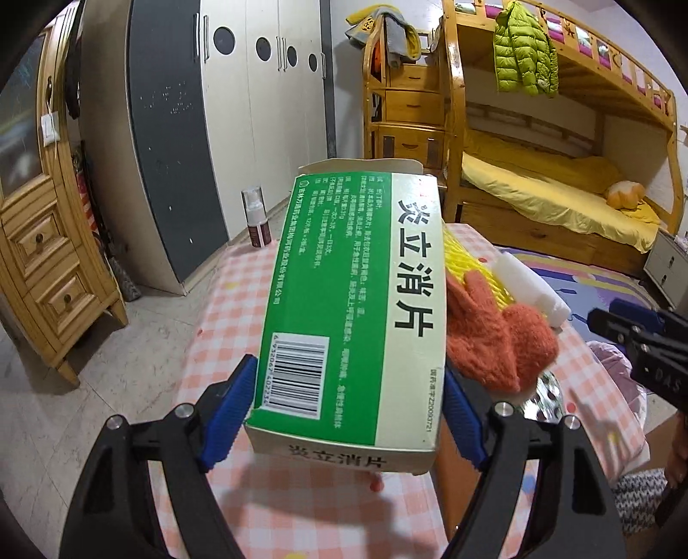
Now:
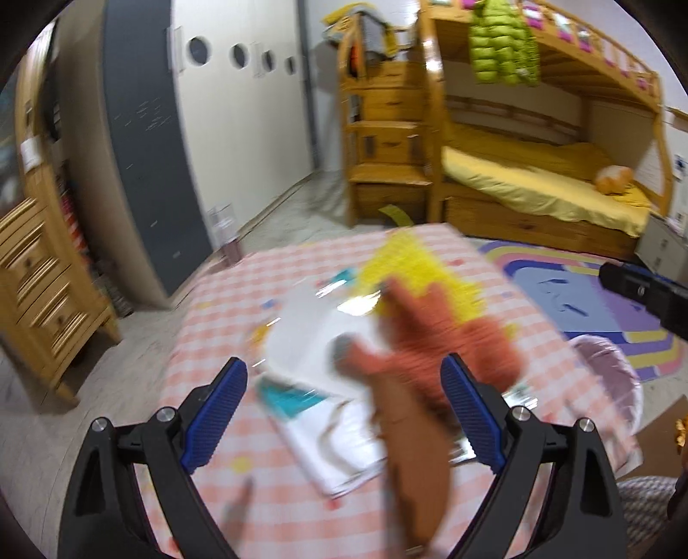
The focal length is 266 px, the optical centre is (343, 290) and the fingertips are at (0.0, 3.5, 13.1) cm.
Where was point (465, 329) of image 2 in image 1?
[505, 313]
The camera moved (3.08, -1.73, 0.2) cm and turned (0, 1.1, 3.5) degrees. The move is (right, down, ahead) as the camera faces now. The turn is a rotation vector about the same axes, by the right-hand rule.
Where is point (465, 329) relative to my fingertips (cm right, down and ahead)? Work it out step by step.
In image 1: (505, 313)
Lens distortion: too large to triangulate
Depth ≈ 18.0 cm
Right of the camera ≈ 9.1 cm
Down from the camera ≈ 2.9 cm
From the fingertips = (right, down, depth) - fingertips = (9.1, 2.9, 18.0) - (0.0, 3.5, 13.1) = (9.1, -0.6, 4.9) cm
Between the fingers? no
